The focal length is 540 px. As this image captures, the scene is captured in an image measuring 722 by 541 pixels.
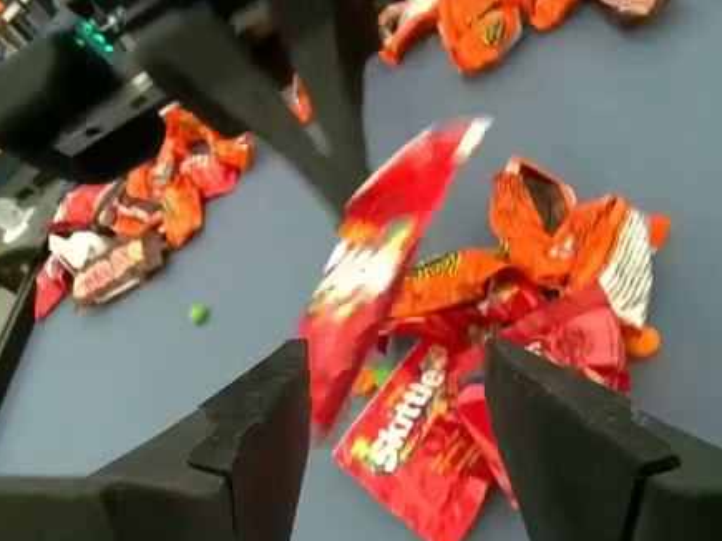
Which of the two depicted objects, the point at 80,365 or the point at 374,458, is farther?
the point at 80,365

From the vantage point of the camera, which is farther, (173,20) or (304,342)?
(173,20)

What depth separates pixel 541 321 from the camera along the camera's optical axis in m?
0.211

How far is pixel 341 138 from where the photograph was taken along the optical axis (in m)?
0.156

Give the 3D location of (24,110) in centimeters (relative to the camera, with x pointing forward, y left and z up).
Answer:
(16.5, 10.5, 5.0)

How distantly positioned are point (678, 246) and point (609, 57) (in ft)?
0.498

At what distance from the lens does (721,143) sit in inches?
9.85

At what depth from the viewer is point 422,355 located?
25.6 cm

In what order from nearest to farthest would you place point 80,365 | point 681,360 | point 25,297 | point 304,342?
point 304,342
point 681,360
point 80,365
point 25,297

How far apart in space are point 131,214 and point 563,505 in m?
0.481

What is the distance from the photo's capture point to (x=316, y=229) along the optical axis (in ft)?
1.214

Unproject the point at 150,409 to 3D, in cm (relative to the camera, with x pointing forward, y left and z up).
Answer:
(34.6, 13.7, -9.0)

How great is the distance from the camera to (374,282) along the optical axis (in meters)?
0.140

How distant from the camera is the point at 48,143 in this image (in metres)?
0.184

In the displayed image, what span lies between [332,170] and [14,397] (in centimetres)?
42.9

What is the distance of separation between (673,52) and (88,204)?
1.711 ft

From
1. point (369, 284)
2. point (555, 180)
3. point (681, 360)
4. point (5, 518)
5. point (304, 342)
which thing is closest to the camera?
point (5, 518)

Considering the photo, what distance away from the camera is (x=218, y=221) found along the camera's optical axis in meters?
0.447

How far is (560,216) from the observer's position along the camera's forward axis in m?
0.260

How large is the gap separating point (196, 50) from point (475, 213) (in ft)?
0.614

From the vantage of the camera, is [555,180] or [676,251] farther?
[555,180]

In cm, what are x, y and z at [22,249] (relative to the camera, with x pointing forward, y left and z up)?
(56.7, 36.1, 2.2)

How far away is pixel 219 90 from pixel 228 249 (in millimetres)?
260
